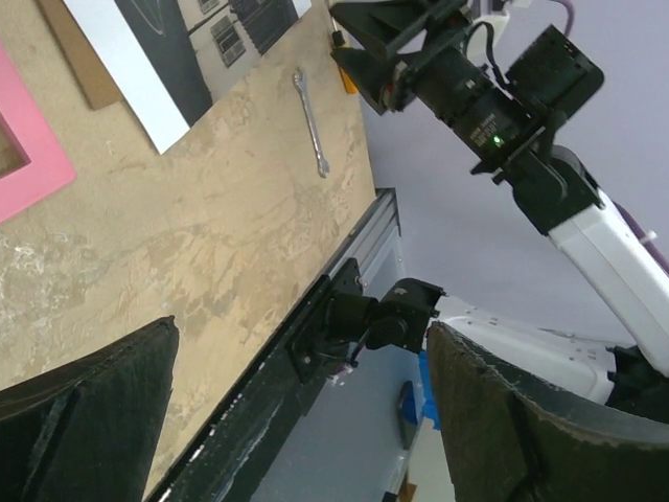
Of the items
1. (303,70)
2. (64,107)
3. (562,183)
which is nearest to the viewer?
(64,107)

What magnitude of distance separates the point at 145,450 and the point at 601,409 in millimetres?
108

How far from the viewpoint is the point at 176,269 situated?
370 mm

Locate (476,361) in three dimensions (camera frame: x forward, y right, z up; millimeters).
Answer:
(105, 33, -26)

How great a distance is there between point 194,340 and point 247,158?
18.2cm

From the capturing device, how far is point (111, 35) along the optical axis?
0.303 meters

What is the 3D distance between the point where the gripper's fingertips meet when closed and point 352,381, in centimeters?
58.0

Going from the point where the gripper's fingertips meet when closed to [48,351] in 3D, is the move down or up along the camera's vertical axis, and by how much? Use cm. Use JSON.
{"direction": "down", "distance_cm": 3.8}

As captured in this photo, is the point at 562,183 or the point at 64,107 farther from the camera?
the point at 562,183

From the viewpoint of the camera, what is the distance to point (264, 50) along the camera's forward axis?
45.7 cm

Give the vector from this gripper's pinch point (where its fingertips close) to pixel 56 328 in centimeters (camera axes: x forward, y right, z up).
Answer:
(13.6, -16.8, -2.5)

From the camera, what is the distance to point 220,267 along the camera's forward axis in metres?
0.419

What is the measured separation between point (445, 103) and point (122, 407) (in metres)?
0.396

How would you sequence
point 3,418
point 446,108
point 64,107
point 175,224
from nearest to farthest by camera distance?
1. point 3,418
2. point 64,107
3. point 175,224
4. point 446,108

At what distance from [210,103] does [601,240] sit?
14.54 inches

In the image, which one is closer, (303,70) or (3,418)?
(3,418)

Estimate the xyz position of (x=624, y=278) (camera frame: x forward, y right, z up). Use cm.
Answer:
(40.9, 26.4, -2.5)

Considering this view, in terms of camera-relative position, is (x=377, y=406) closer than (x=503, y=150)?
No

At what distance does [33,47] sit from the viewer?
0.263 metres

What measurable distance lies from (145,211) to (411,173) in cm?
52.8

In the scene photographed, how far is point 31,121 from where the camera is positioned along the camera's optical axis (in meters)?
0.246

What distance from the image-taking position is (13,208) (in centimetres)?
23.9

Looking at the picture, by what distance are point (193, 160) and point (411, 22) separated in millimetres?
226

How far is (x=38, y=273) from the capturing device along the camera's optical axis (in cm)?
27.1

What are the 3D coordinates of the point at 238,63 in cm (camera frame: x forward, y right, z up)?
(42.2, -9.0, 17.7)

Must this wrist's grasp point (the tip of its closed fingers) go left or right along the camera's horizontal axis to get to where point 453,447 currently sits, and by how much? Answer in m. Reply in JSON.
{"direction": "right", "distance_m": 0.041}

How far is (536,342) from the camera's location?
0.485 meters
